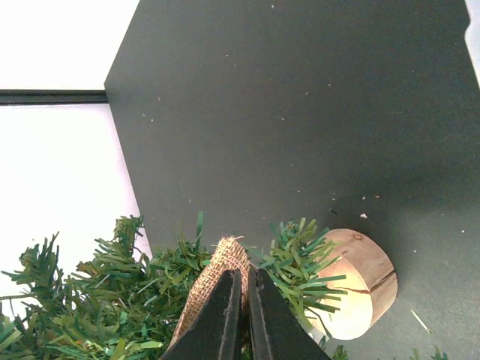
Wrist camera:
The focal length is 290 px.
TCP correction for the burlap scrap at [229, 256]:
Left 1cm; up 1cm.
